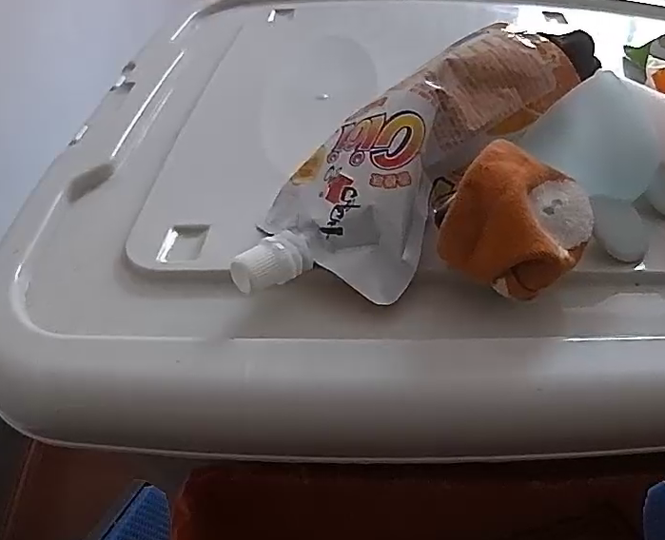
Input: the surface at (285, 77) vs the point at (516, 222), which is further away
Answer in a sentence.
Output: Between the surface at (285, 77) and the point at (516, 222), the greater distance from the camera belongs to the surface at (285, 77).
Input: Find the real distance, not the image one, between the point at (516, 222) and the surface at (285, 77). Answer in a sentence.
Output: Measured in 3D, the distance from the point at (516, 222) to the surface at (285, 77) is 0.238 m.
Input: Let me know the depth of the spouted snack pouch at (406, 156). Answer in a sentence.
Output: Seen from the camera, the spouted snack pouch at (406, 156) lies at a depth of 0.220 m.
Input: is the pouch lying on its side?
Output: Yes, it's lying down on the white plastic surface.
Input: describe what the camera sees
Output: A spouted pouch, a fuzzy orange-and-white object and some pale blue items sit on a white plastic lid-like surface, with blue gripper parts at the bottom edge.
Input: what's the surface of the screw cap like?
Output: It has fine ridges running around its side.
